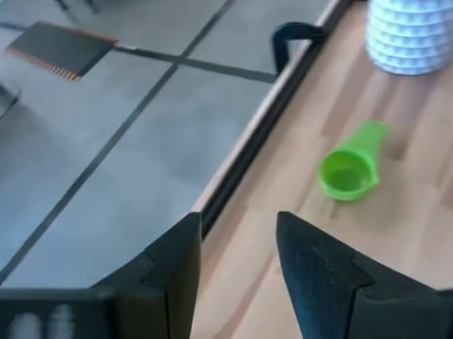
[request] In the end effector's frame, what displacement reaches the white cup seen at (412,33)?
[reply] Move 25.4 cm right, 9.3 cm up and 35.2 cm forward.
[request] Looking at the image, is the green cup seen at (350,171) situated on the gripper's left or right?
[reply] It's right for the green cup seen at (350,171).
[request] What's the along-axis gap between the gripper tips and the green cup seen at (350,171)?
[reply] 28.6 cm ahead.
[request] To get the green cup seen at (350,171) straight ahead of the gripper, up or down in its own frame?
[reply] For pointing at the green cup seen at (350,171), the required vertical shift in gripper coordinates is down.
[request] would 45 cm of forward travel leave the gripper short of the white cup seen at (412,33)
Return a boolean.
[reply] false
